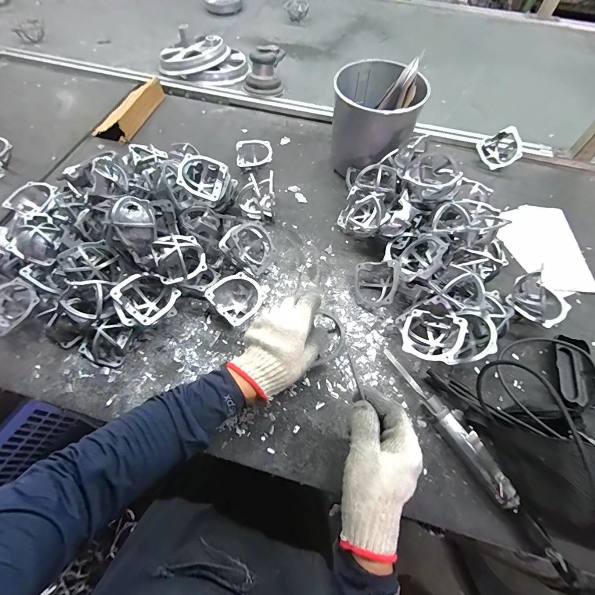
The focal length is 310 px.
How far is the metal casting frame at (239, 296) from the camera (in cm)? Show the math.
Edges: (218, 313), (256, 281)
Real span: about 8.5 cm
Span in the image = sqrt((256 - 218)^2 + (313 - 281)^2) = 50 px
Distance = focal length * real span / span in the image = 310 * 8.5 / 50 = 52.7 cm
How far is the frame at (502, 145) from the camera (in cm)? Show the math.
Edges: (480, 159), (521, 139)
Real span: about 10.7 cm
Span in the image = sqrt((521 - 480)^2 + (159 - 139)^2) = 46 px
Distance = focal length * real span / span in the image = 310 * 10.7 / 46 = 72.1 cm
